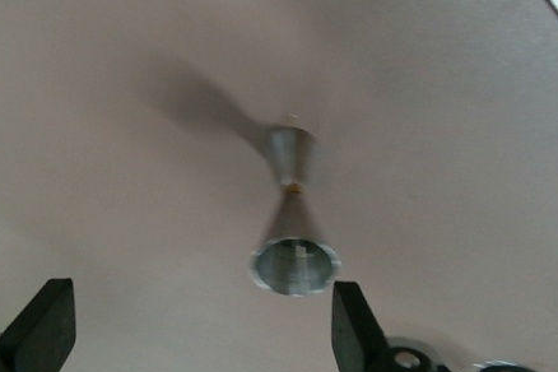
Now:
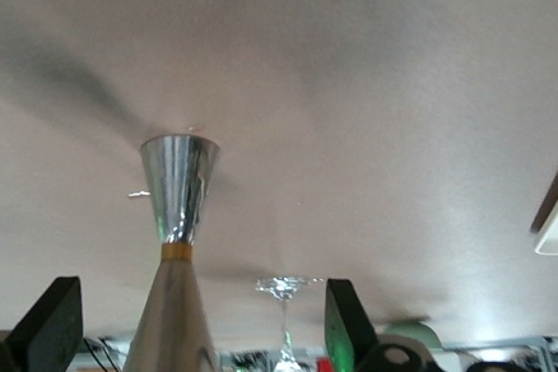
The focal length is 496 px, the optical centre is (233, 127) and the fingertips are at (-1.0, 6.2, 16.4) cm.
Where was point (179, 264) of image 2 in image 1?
[294, 194]
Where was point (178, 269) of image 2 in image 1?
[294, 197]
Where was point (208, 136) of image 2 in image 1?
[307, 129]
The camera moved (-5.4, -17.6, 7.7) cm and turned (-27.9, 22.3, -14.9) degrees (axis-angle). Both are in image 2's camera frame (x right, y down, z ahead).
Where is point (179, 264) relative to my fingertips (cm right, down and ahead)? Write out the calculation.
Same point in image 1: (294, 194)
Lens distortion: small
With the camera's turn undone = (294, 194) rotated by (27.9, -22.3, 14.9) degrees = (107, -70)
Parallax in y = -70 - 264 = -334 px
Pixels from centre = -70 - 127 = -197 px
Depth = (focal length * move down - pixels from centre * move ahead) / parallax = (496 * (-17.6) - (-197) * 7.7) / (-334) = (-8729.6 - (-1516.9)) / (-334) = -7212.7 / (-334) = 21.6 cm
Right of the camera = (x - centre x) * depth / focal length = (179 - 233) * 21.6 / 496 = -2.4 cm
Down from the camera = (y - centre y) * depth / focal length = (264 - 127) * 21.6 / 496 = 6.0 cm
From the fingertips = (right, down, depth) - fingertips = (-2.4, 6.0, 21.6) - (-1.0, 6.2, 16.4) = (-1.4, -0.2, 5.2) cm
If I closed now, would that point be between the fingertips? no
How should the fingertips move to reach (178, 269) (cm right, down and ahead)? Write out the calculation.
Same point in image 1: (294, 197)
Lens distortion: small
With the camera's turn undone = (294, 197) rotated by (27.9, -22.3, 14.9) degrees = (106, -67)
Parallax in y = -67 - 269 = -336 px
Pixels from centre = -67 - 127 = -194 px
Depth = (focal length * move down - pixels from centre * move ahead) / parallax = (496 * (-17.6) - (-194) * 7.7) / (-336) = (-8729.6 - (-1493.8)) / (-336) = -7235.8 / (-336) = 21.5 cm
Right of the camera = (x - centre x) * depth / focal length = (178 - 233) * 21.5 / 496 = -2.4 cm
Down from the camera = (y - centre y) * depth / focal length = (269 - 127) * 21.5 / 496 = 6.2 cm
From the fingertips = (right, down, depth) - fingertips = (-2.4, 6.2, 21.5) - (-1.0, 6.2, 16.4) = (-1.4, 0.0, 5.1) cm
If I closed now, would that point be between the fingertips? no
